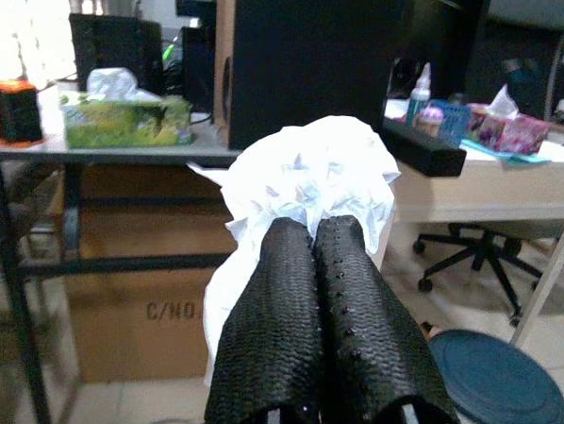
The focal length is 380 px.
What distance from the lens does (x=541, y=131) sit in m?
0.754

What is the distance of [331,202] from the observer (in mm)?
104

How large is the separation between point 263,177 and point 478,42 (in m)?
0.837

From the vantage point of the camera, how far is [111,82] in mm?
579

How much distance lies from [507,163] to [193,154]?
617mm

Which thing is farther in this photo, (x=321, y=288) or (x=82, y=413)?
(x=82, y=413)

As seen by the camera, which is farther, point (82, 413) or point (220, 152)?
point (82, 413)

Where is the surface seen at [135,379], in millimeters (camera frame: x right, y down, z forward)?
(-370, 421, 964)

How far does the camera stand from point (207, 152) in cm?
58.4

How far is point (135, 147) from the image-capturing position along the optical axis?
1.898 feet

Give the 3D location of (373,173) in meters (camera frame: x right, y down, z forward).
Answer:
(0.029, -0.012, 0.118)

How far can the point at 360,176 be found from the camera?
11.4cm

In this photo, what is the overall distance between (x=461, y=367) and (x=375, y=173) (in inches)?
30.32

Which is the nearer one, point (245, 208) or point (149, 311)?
point (245, 208)

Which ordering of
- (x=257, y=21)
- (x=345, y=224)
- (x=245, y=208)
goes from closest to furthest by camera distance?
(x=345, y=224) < (x=245, y=208) < (x=257, y=21)

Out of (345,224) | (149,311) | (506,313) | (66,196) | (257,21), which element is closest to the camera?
(345,224)

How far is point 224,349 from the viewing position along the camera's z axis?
0.061m

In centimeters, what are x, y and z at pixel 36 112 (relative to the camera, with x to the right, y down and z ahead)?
(-35.0, -14.1, 53.6)

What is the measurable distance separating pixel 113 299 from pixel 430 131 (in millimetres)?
757

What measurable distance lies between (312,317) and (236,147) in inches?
21.92

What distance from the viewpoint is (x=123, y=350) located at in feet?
3.011

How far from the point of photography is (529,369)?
0.761 m

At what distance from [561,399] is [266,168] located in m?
0.860
